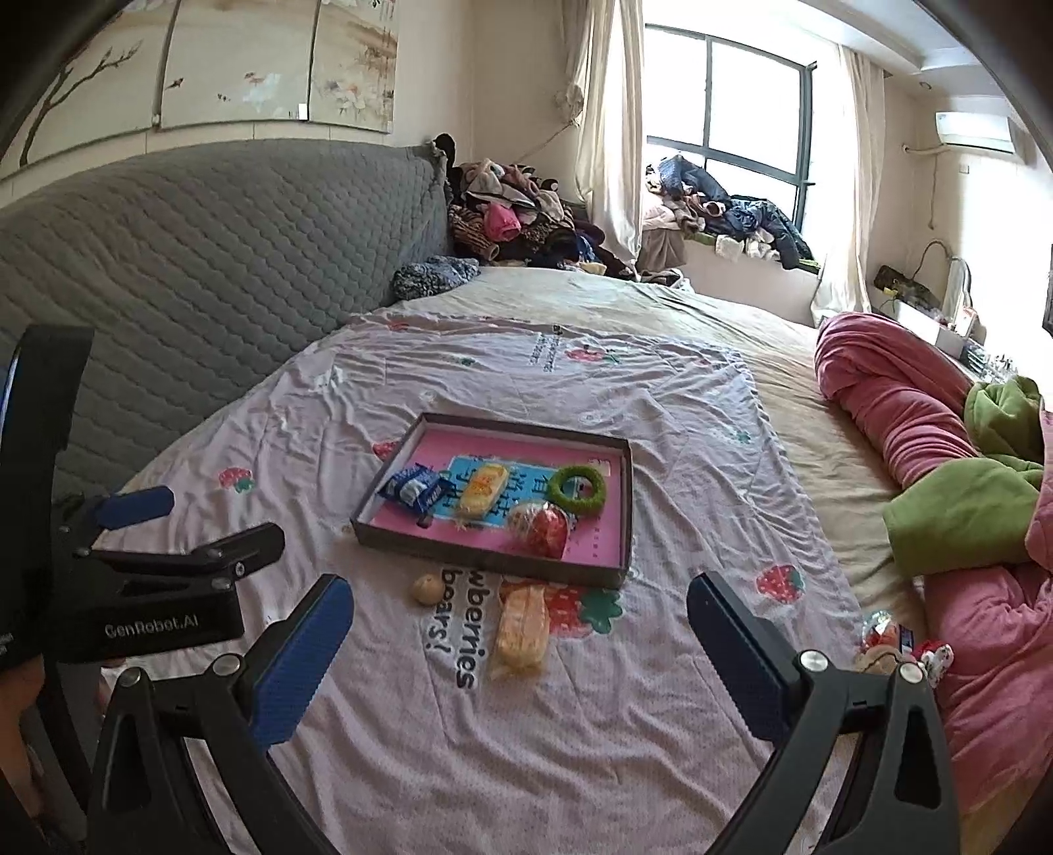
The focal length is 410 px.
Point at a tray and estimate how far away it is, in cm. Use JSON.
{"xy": [483, 555], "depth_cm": 40.1}
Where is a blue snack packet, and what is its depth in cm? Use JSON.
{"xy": [412, 488], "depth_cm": 46.2}
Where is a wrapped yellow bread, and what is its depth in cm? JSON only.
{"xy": [522, 625], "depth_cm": 33.1}
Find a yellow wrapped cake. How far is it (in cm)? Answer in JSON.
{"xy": [483, 488], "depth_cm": 46.5}
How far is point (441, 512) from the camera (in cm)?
47.1
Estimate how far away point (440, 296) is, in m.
1.226
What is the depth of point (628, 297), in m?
1.314
